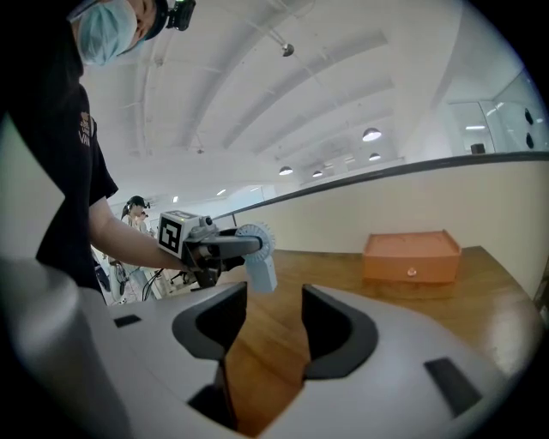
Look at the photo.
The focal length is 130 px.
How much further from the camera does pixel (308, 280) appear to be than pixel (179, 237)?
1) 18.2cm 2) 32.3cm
1) 18.2cm

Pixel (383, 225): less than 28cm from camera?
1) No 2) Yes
1) No

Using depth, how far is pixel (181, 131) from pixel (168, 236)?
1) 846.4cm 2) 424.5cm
2) 424.5cm

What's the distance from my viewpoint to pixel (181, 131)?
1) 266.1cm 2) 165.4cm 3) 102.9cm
1) 266.1cm

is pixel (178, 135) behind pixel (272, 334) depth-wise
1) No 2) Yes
2) Yes

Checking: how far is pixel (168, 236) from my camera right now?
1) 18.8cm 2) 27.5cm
1) 18.8cm

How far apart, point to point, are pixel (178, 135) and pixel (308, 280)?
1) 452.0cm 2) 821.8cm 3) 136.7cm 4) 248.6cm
1) 452.0cm

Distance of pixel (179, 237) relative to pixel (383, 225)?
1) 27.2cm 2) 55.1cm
2) 55.1cm

